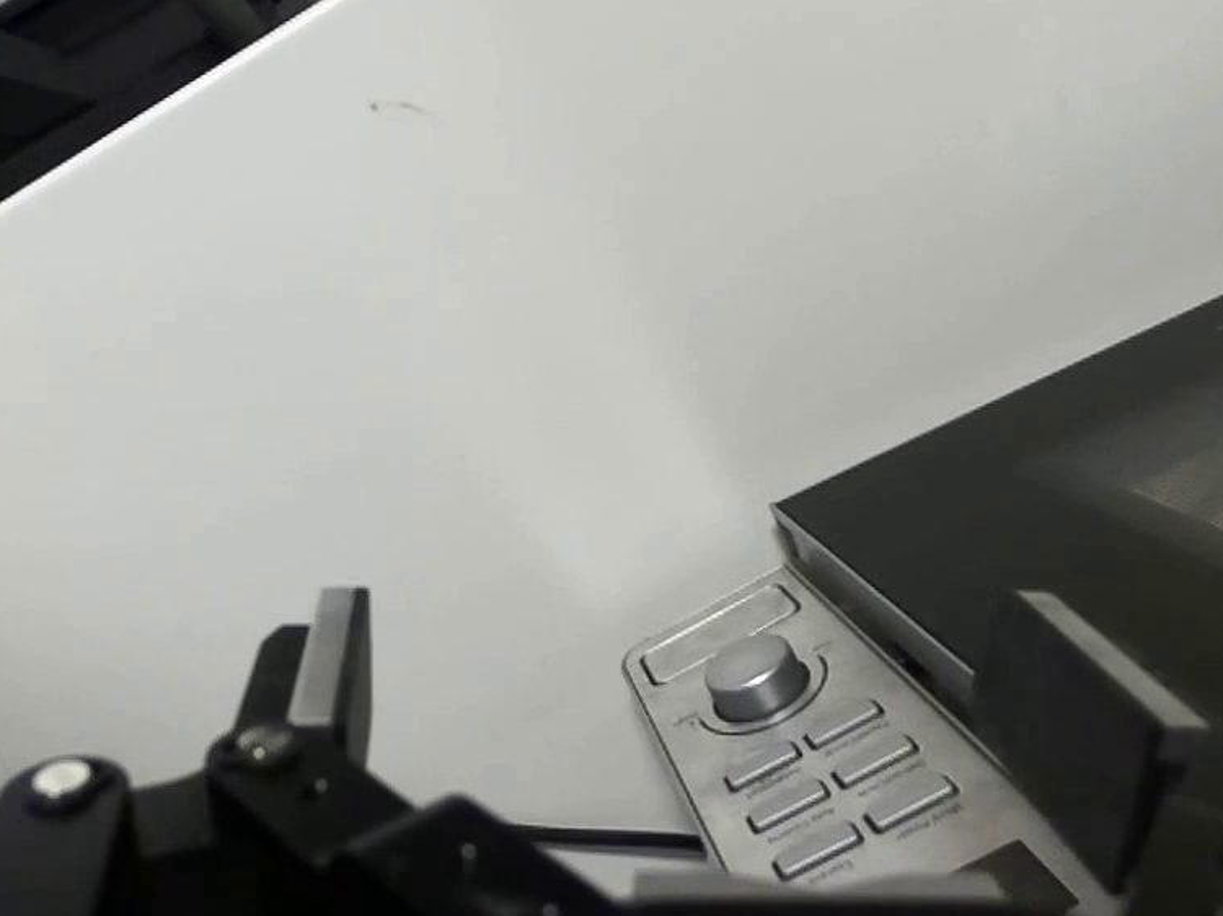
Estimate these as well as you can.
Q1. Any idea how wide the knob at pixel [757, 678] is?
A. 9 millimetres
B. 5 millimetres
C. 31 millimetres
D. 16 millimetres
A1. C

